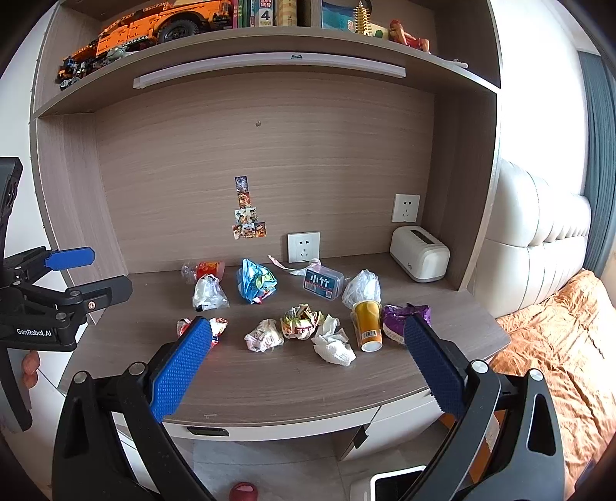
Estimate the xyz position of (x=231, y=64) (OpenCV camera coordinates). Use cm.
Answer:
(-12.3, -30.5, 27.7)

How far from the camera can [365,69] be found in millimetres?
316

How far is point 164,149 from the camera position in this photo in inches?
17.57

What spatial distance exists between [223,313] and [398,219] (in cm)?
52.6

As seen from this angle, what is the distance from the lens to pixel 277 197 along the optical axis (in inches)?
22.13

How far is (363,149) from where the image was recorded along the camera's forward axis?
0.54m

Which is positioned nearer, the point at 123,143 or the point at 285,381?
the point at 285,381

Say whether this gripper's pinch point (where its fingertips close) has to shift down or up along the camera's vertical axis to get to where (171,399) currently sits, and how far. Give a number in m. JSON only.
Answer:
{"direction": "down", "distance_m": 0.018}

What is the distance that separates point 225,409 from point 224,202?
1.477ft

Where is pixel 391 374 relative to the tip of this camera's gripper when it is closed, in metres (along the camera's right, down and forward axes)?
(0.138, 0.165, 0.210)

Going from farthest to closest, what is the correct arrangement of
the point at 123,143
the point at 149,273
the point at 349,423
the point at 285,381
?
the point at 149,273
the point at 123,143
the point at 349,423
the point at 285,381

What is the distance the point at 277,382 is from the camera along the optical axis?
333mm

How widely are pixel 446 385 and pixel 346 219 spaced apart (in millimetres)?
577

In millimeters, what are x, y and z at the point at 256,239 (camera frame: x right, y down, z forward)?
(-133, -35, 608)

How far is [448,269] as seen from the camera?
1.828ft

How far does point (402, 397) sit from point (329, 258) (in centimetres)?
43.2

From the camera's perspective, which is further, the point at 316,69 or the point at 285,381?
the point at 316,69

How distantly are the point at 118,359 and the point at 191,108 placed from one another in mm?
560

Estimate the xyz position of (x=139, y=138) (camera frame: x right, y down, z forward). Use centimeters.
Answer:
(-40.4, -27.6, 41.5)

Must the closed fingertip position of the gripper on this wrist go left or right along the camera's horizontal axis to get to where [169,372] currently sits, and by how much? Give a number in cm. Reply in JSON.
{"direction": "left", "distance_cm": 5.2}

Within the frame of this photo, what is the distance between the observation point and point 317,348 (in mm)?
377

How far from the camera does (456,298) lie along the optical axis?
0.50 m

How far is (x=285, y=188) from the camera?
0.56m

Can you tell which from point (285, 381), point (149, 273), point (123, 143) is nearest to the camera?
point (285, 381)

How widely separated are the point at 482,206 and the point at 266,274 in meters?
0.52

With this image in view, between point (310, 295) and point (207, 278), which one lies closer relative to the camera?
point (207, 278)

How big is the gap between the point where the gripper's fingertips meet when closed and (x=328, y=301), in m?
0.39
